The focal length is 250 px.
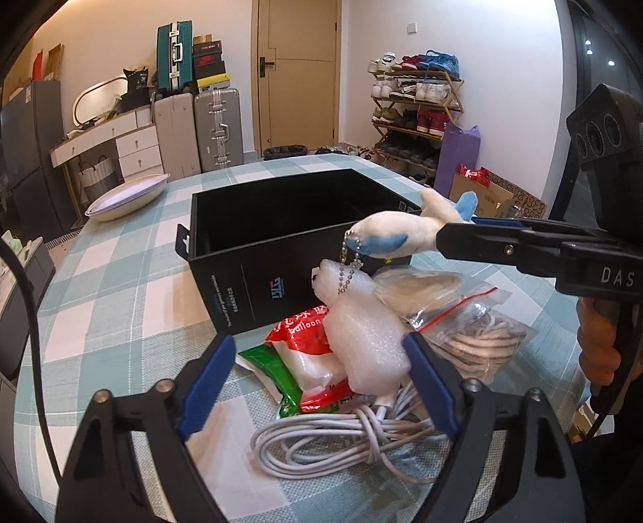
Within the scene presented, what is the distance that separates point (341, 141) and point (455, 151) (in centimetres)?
168.2

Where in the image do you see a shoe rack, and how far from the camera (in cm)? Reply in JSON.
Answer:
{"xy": [418, 109], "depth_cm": 128.6}

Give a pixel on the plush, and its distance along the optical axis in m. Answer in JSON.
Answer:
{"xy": [398, 233], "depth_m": 0.106}

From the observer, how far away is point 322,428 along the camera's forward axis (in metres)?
0.100

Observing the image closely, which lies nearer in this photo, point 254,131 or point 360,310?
point 360,310

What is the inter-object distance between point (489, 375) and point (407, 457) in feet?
0.226

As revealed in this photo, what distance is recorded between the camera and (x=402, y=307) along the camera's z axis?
13.6 centimetres

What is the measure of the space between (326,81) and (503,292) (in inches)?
107.64

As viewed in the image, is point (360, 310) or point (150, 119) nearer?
point (360, 310)

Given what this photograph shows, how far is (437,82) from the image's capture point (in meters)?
1.065

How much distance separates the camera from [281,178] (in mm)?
240

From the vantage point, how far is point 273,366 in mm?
140

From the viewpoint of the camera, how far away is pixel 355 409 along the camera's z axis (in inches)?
4.36

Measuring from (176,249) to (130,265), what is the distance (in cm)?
15.5

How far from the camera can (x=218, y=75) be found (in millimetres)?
1335

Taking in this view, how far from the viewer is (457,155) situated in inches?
44.60

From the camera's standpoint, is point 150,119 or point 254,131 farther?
point 254,131

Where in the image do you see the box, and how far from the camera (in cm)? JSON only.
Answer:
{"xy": [241, 258], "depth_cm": 14.1}

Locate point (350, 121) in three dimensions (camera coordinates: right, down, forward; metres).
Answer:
(0.320, -1.548, 2.285)

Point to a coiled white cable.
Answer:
(330,443)

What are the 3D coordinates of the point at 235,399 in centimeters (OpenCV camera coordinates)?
(-5.4, 8.4, 13.6)
